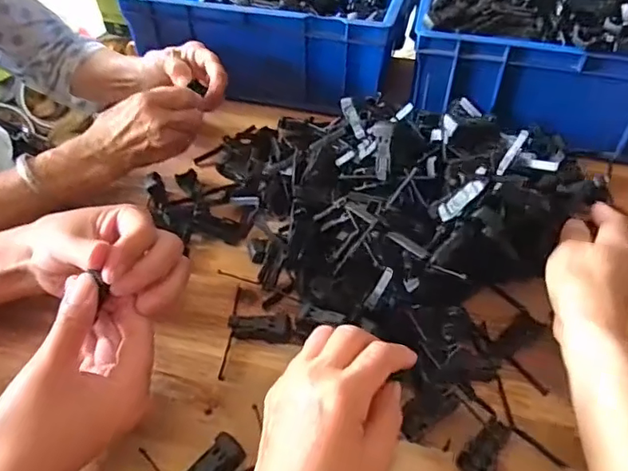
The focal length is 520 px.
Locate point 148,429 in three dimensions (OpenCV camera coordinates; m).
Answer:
(-0.114, 0.133, 0.367)

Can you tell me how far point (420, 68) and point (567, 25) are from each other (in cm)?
15.2

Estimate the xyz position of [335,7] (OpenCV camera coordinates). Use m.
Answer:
(0.032, -0.342, 0.757)

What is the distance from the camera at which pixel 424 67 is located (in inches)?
22.37

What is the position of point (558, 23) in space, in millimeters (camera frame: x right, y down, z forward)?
(253, -220, 527)

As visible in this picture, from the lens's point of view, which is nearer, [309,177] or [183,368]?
[183,368]

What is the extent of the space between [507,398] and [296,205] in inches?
9.01

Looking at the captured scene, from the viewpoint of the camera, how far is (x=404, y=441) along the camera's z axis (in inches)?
14.45

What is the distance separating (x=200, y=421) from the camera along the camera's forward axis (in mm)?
377

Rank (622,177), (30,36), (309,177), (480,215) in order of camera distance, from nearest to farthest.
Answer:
1. (480,215)
2. (309,177)
3. (622,177)
4. (30,36)

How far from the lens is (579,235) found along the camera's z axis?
0.41 meters

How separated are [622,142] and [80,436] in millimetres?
583

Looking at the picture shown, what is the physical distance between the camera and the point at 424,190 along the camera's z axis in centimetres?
43.7

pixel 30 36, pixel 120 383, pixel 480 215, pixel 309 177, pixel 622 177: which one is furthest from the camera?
pixel 30 36

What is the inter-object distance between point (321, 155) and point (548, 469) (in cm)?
30.3

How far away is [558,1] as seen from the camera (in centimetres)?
53.0

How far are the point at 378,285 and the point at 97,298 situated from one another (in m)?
0.19

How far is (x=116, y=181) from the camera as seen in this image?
21.25 inches

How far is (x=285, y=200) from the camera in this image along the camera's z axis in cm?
49.6

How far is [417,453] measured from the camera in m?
0.36

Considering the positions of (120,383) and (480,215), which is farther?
(480,215)

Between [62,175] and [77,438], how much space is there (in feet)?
0.93

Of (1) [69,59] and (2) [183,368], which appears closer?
(2) [183,368]
